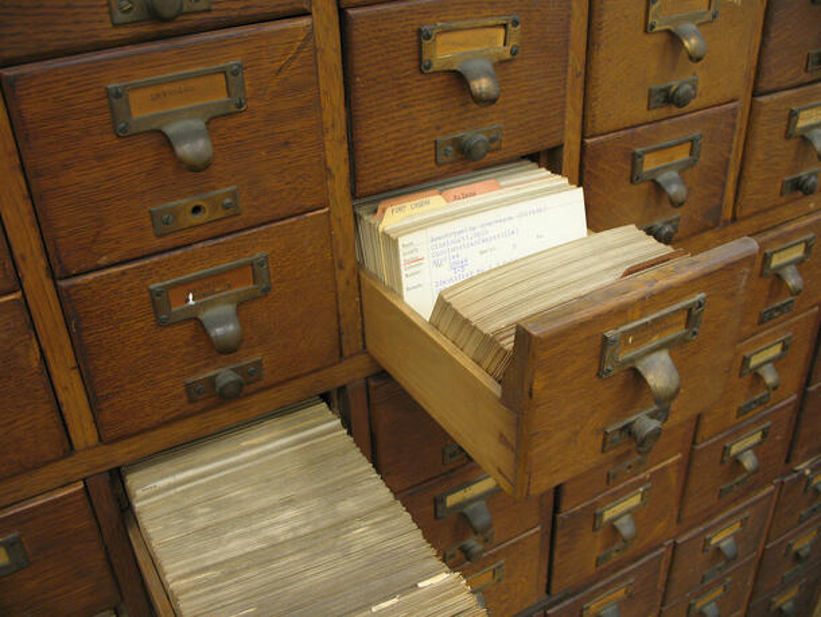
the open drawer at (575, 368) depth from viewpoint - 25.9 inches
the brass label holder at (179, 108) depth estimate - 26.7 inches
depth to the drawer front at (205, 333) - 29.5 inches
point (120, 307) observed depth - 28.0 inches
